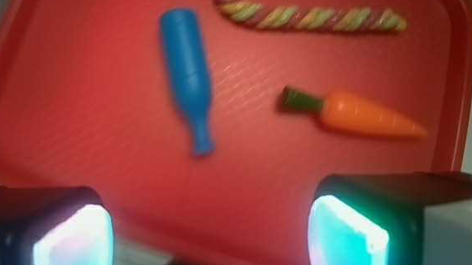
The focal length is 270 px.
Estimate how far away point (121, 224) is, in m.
0.208
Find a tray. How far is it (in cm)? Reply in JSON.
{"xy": [76, 64], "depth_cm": 23.6}
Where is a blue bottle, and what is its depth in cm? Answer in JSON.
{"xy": [185, 69], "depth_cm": 19.8}
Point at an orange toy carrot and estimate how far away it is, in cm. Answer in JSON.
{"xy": [365, 114], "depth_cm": 20.8}
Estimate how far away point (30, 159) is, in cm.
22.6
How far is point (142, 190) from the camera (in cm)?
22.0
